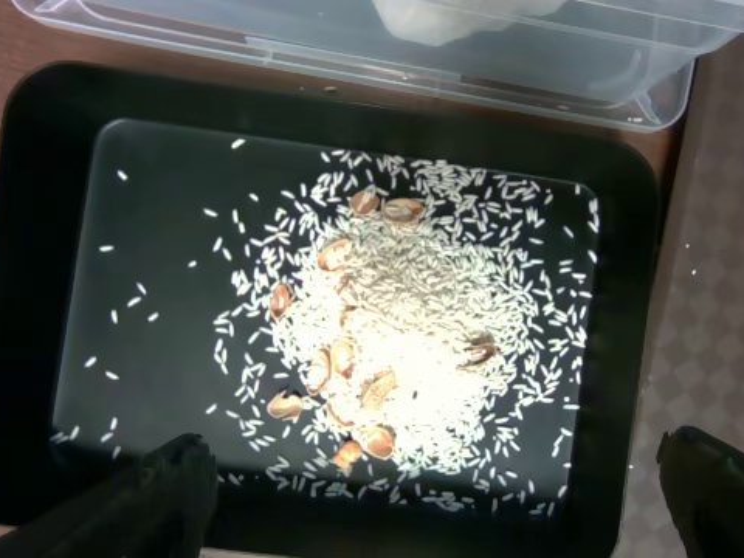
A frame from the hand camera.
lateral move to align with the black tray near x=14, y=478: left: 0.180 metres
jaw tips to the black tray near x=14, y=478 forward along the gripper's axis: 0.084 metres
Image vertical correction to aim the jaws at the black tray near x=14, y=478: down
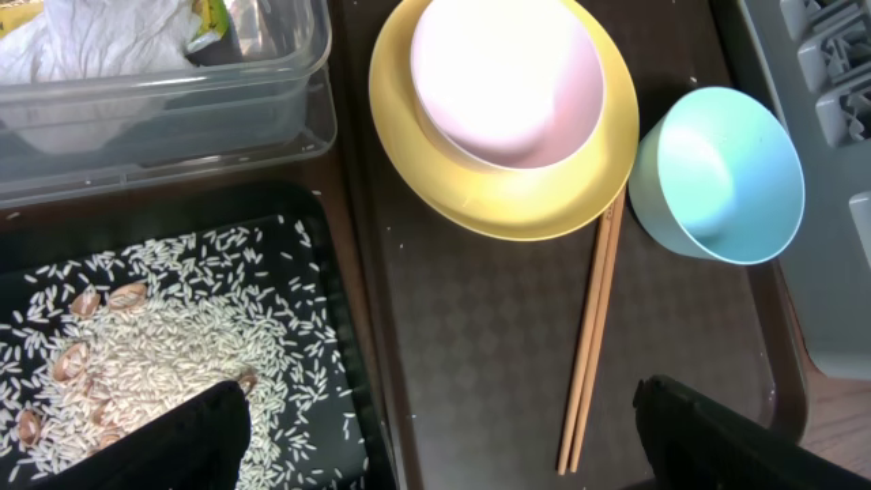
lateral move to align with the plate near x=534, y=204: right: 0.064 metres
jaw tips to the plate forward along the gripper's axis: 0.207 metres
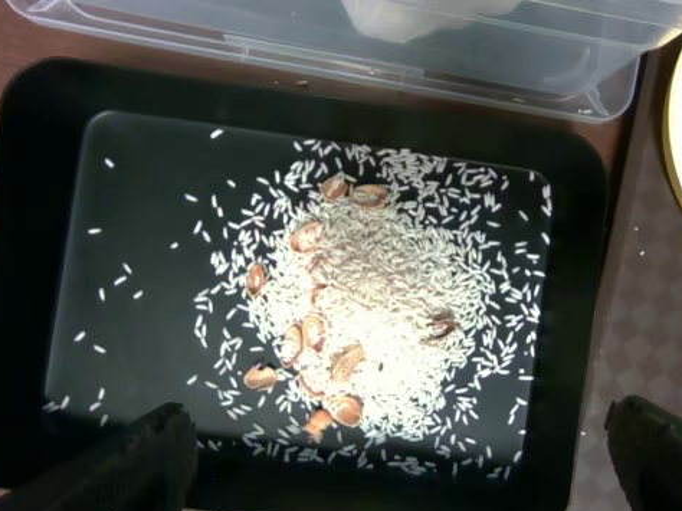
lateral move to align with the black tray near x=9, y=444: left: 0.180 metres
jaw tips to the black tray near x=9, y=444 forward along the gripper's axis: 0.084 metres
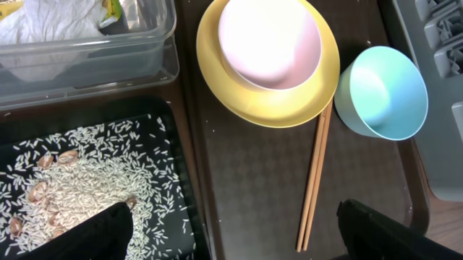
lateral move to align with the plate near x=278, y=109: right: 0.057 metres
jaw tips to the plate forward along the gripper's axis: 0.205 metres
